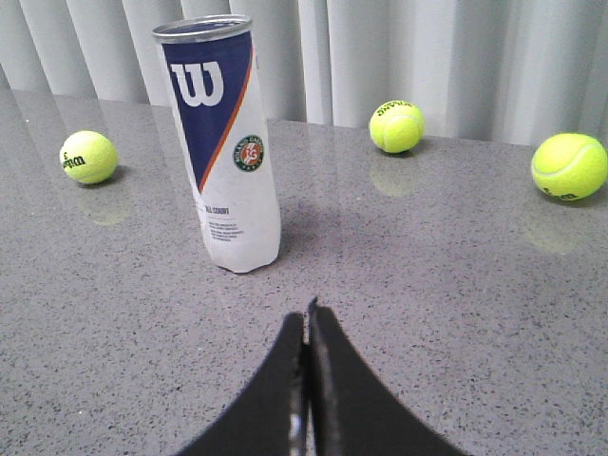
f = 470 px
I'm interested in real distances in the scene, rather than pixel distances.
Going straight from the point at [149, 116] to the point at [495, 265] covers 648 millimeters.
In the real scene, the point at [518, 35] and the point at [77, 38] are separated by 832 millimeters, point to point.
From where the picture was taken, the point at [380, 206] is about 505 millimeters away.
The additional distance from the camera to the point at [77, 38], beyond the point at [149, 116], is 132 millimeters.
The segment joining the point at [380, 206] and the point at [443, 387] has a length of 234 millimeters.
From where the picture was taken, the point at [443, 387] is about 306 millimeters away.
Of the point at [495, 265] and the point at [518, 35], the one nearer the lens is the point at [495, 265].
